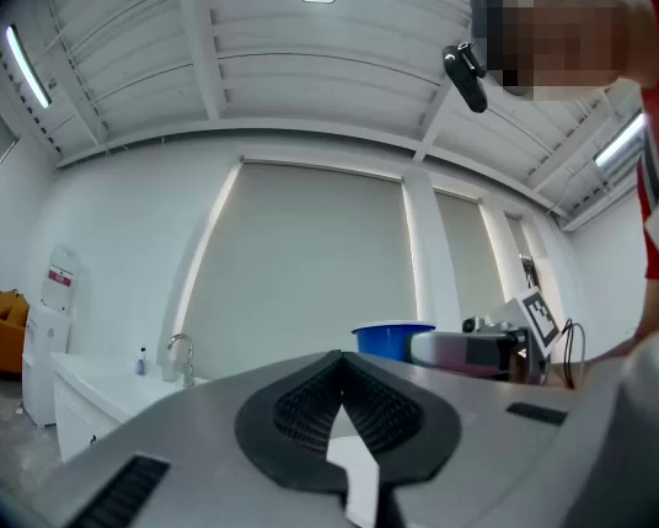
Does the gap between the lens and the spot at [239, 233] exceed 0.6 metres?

yes

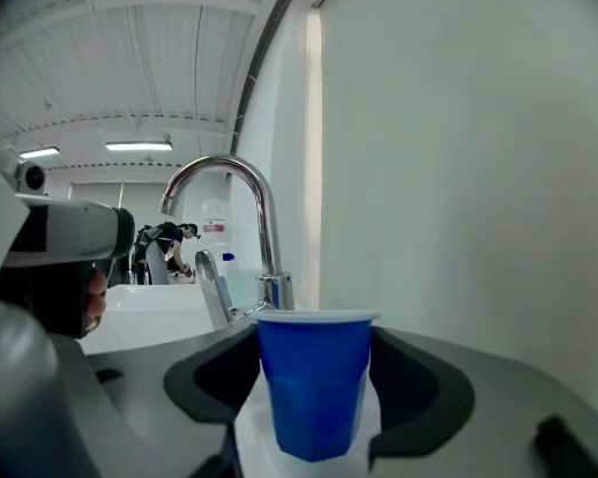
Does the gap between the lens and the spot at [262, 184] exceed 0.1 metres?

yes

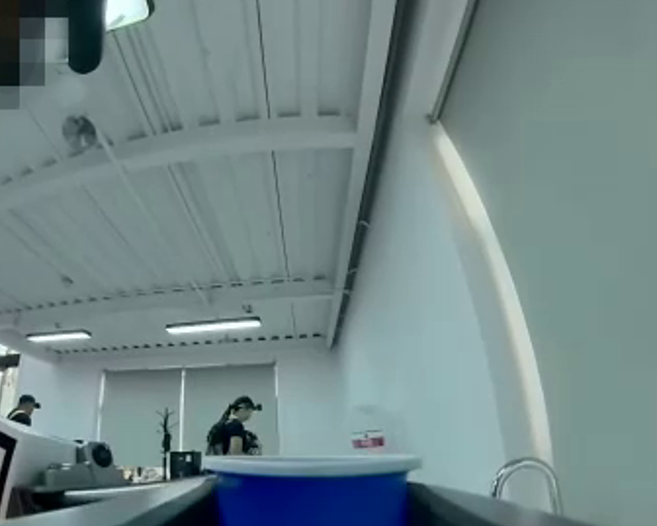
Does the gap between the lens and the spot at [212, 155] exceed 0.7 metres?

yes

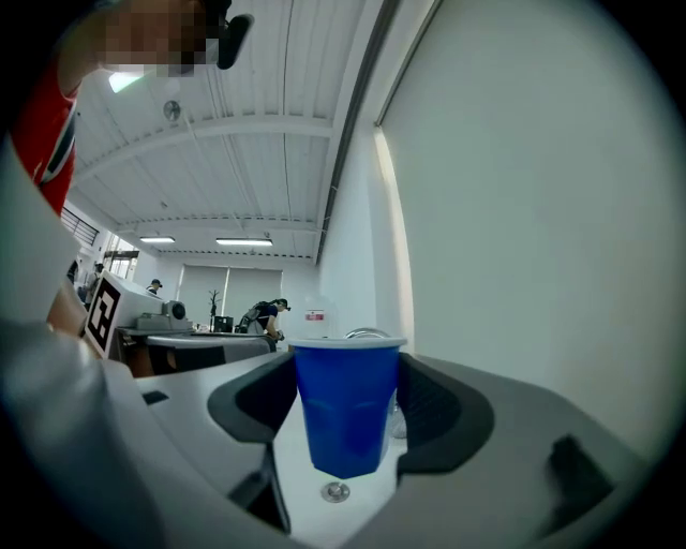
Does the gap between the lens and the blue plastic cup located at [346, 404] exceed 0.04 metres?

yes

